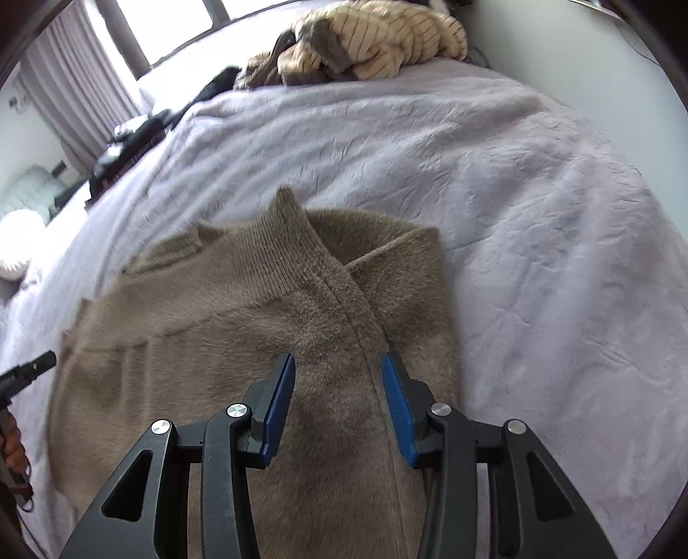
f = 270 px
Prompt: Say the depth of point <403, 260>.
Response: 144 millimetres.

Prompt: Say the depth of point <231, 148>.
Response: 274 millimetres.

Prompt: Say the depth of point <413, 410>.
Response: 77 millimetres.

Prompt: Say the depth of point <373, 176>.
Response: 187 millimetres.

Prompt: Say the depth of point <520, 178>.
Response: 153 millimetres.

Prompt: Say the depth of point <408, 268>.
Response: 141 millimetres.

